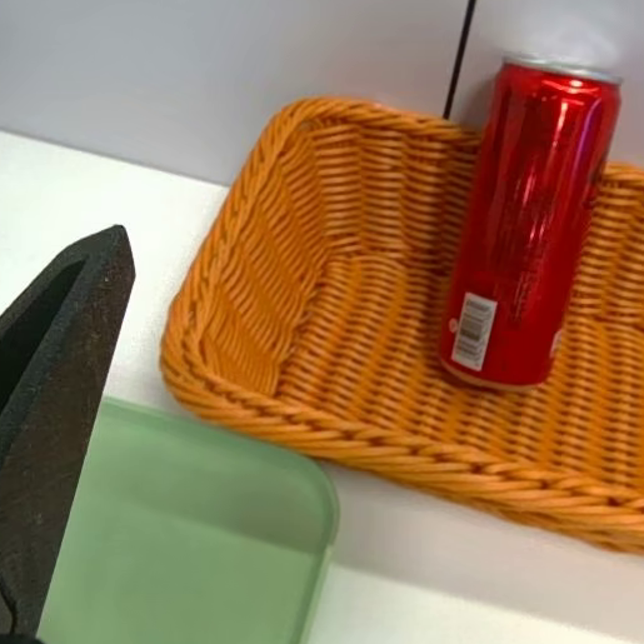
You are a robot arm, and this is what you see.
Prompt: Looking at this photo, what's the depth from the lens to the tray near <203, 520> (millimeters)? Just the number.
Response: 362

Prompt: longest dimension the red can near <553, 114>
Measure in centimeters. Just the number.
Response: 14.7

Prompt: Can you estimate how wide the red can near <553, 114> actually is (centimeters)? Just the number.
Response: 5.4

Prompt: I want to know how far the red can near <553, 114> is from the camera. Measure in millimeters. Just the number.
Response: 342

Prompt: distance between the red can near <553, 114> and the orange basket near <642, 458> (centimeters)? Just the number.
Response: 17.4

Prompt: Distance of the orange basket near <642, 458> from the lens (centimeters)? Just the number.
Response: 39.5

